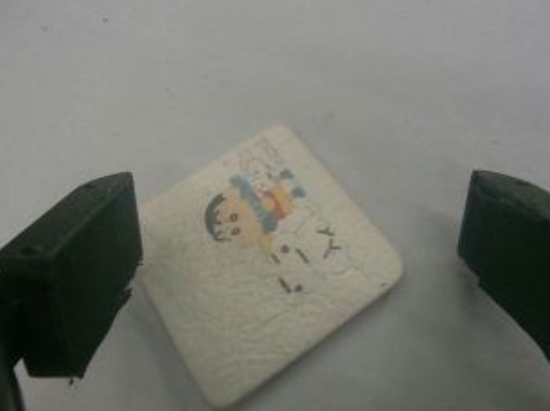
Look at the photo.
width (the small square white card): 58 mm.
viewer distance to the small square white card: 100 mm.
